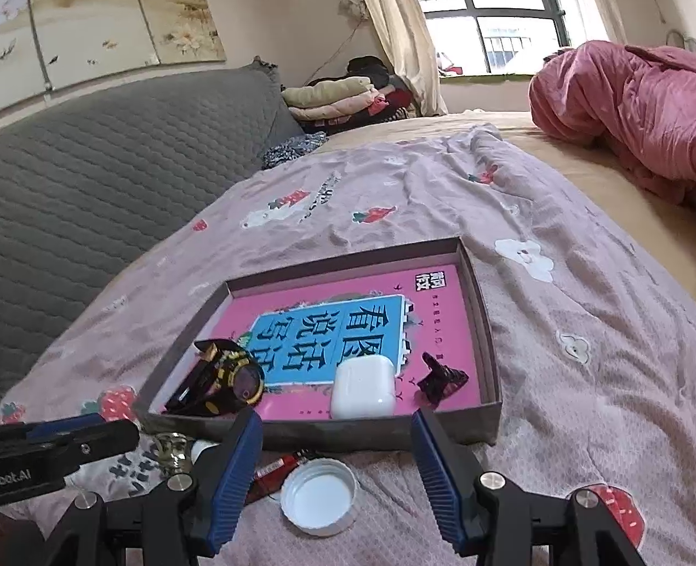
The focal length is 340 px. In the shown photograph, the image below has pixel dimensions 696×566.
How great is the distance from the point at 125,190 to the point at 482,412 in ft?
3.287

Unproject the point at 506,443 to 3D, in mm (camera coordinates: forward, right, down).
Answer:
(171, 98, 94)

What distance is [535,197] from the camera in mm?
434

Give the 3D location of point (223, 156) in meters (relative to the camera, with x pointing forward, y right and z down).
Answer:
(1.210, -0.483, -0.518)

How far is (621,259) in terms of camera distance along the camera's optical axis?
299 mm

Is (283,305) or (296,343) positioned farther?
(283,305)

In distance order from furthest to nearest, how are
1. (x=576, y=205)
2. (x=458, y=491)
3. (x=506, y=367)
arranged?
1. (x=576, y=205)
2. (x=506, y=367)
3. (x=458, y=491)

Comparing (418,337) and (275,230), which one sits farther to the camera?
(275,230)

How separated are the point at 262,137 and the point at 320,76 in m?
1.430

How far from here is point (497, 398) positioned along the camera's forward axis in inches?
6.68

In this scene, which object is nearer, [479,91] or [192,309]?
[192,309]

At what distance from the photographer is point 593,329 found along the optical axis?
0.754ft

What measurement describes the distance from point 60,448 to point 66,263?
0.745 m

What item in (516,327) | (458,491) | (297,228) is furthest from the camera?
(297,228)

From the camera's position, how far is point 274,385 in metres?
0.272

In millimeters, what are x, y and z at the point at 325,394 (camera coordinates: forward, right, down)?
(249, -17, 86)

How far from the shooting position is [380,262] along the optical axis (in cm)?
38.4

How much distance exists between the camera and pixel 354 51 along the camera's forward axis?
236.3cm

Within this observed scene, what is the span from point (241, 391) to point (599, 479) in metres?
0.260

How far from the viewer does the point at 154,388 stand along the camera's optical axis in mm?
284

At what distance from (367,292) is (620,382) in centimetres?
26.5

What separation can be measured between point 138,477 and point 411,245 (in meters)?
0.362

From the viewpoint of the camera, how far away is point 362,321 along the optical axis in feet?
1.050
